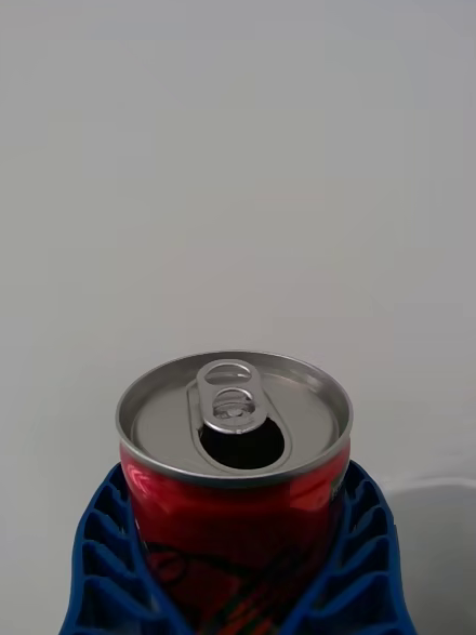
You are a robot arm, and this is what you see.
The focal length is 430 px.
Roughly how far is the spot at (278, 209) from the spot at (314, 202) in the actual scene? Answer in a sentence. A string stretched from the spot at (278, 209) to the spot at (314, 202) would measure 2.7 centimetres.
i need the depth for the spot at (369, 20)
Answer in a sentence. The picture puts the spot at (369, 20) at a depth of 30.8 centimetres.
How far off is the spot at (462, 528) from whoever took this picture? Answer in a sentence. The estimated depth of the spot at (462, 528) from the camera is 27.7 centimetres.
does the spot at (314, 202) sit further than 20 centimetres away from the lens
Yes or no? yes
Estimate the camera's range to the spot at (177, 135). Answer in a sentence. The camera is separated from the spot at (177, 135) by 34.4 centimetres.
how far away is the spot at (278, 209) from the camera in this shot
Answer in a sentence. The spot at (278, 209) sits 32.6 centimetres from the camera.
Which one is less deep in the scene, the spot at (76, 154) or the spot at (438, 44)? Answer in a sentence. Of the spot at (76, 154) and the spot at (438, 44), the lower depth value goes to the spot at (438, 44).
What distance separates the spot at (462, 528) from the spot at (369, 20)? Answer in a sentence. A straight line from the spot at (462, 528) to the spot at (369, 20) would be 36.2 centimetres long.
